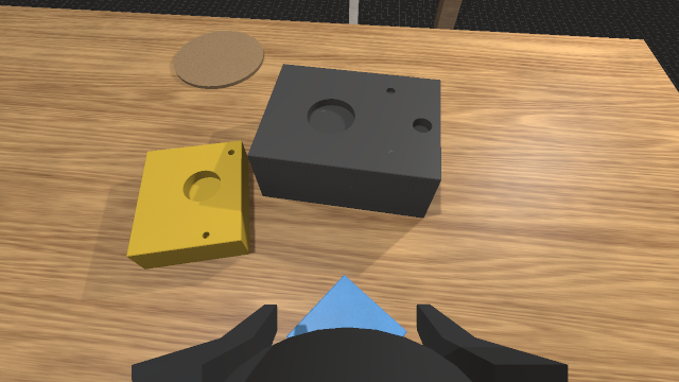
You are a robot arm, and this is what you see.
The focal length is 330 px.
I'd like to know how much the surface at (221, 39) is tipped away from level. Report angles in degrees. roughly 0 degrees
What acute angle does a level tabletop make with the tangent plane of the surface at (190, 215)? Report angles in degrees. roughly 0 degrees
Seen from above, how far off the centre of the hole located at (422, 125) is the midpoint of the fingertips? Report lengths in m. roughly 0.158 m
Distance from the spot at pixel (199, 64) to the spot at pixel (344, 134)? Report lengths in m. roughly 0.229 m
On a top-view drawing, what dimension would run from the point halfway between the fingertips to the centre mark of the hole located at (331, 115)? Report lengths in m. roughly 0.157 m
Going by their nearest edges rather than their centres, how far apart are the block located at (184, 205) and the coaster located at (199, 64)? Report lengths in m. roughly 0.102 m
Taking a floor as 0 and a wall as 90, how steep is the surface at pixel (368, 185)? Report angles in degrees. roughly 90 degrees
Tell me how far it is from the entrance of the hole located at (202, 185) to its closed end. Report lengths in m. roughly 0.010 m
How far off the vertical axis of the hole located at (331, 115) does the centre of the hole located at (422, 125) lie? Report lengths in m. roughly 0.071 m
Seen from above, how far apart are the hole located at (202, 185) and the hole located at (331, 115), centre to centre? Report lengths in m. roughly 0.111 m
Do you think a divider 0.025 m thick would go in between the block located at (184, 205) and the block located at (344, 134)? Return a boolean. false
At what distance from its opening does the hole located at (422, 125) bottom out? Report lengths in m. roughly 0.008 m
